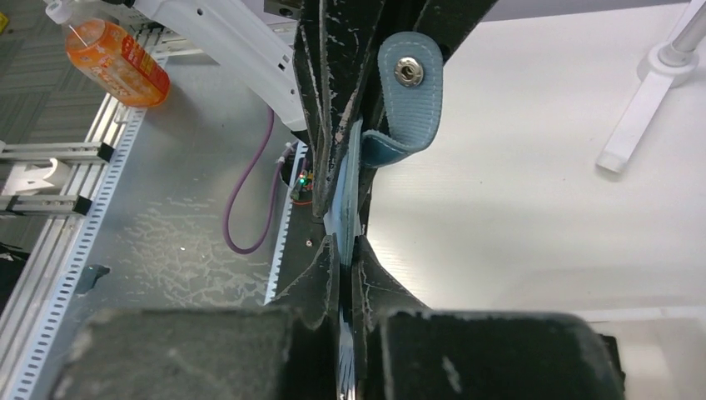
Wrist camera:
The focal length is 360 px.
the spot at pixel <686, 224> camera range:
16.3 inches
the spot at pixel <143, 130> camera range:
26.7 inches
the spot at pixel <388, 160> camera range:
5.2 inches
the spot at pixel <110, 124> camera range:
27.8 inches
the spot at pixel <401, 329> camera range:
1.3 inches
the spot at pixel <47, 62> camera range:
90.1 inches
